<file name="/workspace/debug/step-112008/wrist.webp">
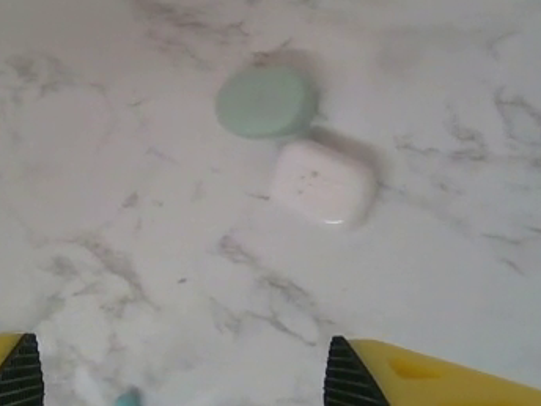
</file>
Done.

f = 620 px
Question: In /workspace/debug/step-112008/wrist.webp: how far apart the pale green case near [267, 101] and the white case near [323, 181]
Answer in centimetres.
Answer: 5.9

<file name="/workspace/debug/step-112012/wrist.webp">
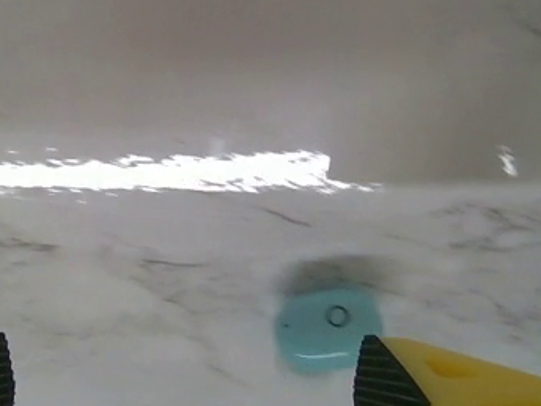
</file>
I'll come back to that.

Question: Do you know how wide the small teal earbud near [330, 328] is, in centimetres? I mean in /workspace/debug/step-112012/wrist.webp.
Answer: 2.1

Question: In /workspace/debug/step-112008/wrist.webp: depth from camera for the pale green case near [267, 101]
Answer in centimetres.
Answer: 36.7

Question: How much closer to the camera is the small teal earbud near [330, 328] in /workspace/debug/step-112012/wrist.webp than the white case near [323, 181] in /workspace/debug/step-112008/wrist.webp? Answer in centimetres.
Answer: 22.2

